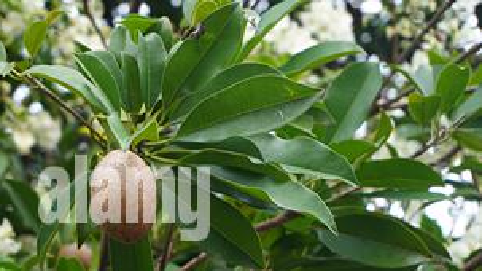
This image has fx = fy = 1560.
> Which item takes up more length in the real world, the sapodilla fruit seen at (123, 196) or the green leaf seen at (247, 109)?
the green leaf
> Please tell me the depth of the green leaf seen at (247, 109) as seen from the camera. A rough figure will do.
about 111 cm
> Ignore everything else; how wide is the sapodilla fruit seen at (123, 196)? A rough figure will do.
about 4 cm
